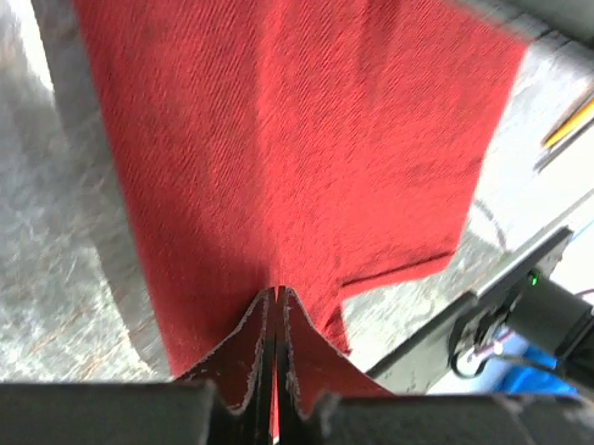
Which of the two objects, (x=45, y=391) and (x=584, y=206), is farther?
(x=584, y=206)

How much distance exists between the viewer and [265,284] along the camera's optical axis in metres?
0.14

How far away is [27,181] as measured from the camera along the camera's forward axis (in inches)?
4.10

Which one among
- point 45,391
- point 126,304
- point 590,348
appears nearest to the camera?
point 45,391

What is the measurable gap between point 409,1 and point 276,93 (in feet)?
0.15

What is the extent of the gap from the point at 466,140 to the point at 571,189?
0.33 m

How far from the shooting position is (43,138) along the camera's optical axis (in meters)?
0.10

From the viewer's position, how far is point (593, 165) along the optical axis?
45.8cm

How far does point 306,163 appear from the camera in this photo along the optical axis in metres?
0.14

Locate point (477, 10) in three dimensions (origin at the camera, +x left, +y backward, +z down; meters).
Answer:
(-0.041, -0.110, -0.048)

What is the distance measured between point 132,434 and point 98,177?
9.5cm

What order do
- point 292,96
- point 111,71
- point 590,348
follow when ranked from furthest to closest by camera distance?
point 590,348 → point 292,96 → point 111,71

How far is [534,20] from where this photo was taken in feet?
0.35

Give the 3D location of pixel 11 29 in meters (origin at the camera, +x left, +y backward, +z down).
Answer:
(0.054, -0.088, -0.036)

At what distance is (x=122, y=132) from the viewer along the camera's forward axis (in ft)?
0.32

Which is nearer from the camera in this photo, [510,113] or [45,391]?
[45,391]

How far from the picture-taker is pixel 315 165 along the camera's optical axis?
0.14m

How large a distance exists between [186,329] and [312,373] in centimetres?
6.1

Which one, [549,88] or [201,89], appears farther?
[549,88]

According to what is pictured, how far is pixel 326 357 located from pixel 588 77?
1.049ft

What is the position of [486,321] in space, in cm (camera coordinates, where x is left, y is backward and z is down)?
(-16.9, -43.0, 8.9)

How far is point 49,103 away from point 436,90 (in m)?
0.11

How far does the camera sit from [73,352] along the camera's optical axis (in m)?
0.14
